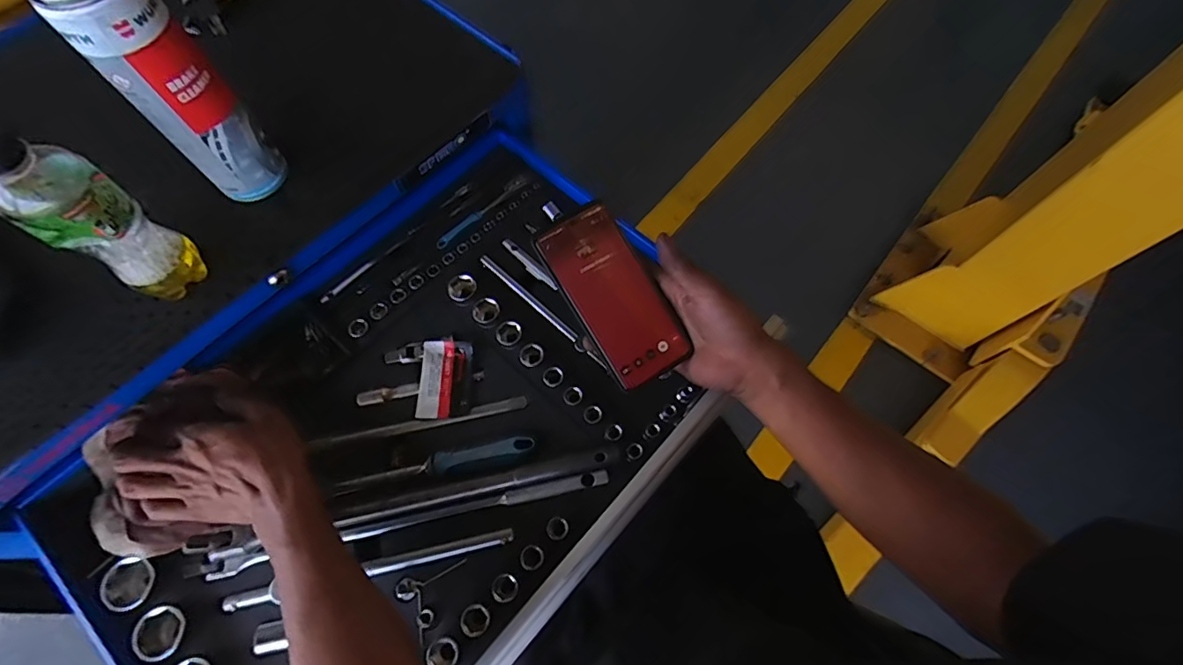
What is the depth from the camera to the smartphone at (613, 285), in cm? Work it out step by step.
Edge pixels: (564, 219), (663, 374)
Physical size across the line of sight: about 16.6 cm
Apparent size = sqrt((663 - 564)^2 + (374 - 219)^2) = 184 px
Focal length: about 520 px
Depth = focal length * physical size / apparent size = 520 * 16.6 / 184 = 46.9 cm
